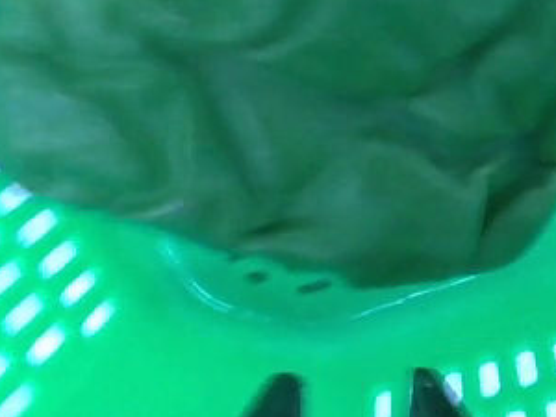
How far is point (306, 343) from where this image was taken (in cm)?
16.2

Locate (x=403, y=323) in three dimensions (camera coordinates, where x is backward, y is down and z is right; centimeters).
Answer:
(-15.6, 2.4, 2.7)

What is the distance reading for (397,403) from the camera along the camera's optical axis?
14.7 cm

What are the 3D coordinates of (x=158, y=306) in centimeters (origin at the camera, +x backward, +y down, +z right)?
(-16.8, 2.2, -2.7)

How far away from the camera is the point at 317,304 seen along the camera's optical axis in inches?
6.32

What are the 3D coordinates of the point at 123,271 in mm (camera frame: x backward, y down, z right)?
(-166, 14, -34)

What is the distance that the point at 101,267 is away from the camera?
165mm

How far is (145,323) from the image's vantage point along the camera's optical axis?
0.168 metres

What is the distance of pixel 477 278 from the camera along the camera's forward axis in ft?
0.487

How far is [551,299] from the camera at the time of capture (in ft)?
0.470

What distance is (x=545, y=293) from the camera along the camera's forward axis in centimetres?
14.4

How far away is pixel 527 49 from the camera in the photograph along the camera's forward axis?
11.2 cm
